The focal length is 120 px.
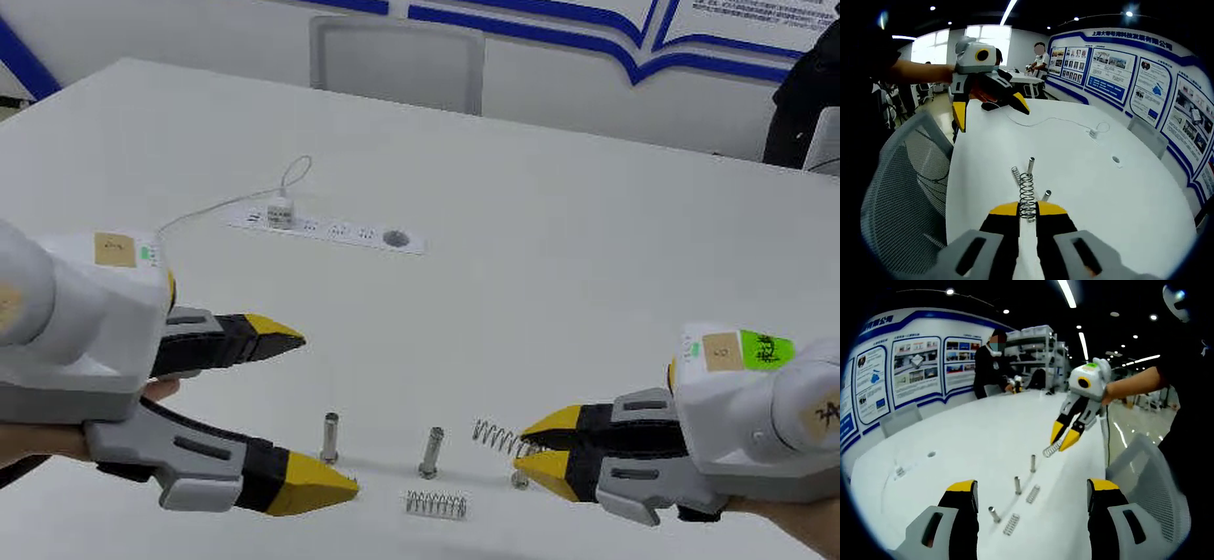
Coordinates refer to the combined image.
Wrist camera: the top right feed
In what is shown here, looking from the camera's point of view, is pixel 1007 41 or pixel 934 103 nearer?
pixel 934 103

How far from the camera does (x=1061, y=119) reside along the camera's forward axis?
0.640 m

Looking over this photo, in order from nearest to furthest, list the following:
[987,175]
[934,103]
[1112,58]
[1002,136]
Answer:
1. [987,175]
2. [1002,136]
3. [1112,58]
4. [934,103]

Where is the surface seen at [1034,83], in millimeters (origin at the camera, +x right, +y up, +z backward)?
(105, 1146, -2102)

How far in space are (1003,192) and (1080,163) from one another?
25.9 cm

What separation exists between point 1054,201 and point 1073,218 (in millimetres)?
63

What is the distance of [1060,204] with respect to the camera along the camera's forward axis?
25.7 cm

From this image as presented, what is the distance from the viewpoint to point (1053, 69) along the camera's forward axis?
3682 millimetres

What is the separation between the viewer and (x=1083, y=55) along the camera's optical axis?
227.4cm

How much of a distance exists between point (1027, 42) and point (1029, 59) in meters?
0.722

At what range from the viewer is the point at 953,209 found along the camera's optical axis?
201 millimetres

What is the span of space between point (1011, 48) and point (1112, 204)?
4.876m

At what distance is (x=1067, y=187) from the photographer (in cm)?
29.8

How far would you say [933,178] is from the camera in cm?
25.0

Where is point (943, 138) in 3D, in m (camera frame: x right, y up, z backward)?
(-0.271, 0.020, -0.323)

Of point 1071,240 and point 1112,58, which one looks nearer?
point 1071,240

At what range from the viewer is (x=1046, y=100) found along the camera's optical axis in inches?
35.66
